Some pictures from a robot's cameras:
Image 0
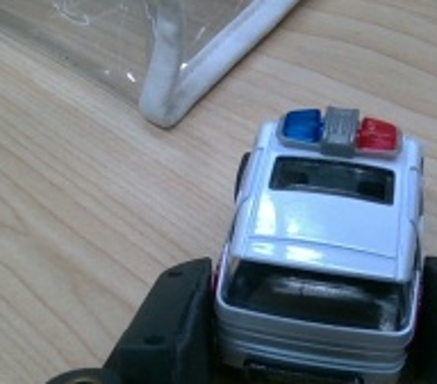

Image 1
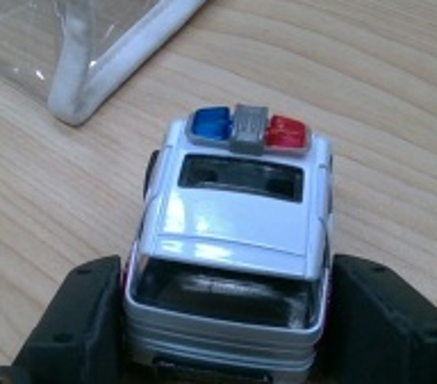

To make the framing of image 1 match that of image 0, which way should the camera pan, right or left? Left
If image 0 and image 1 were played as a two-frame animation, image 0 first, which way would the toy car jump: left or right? Left
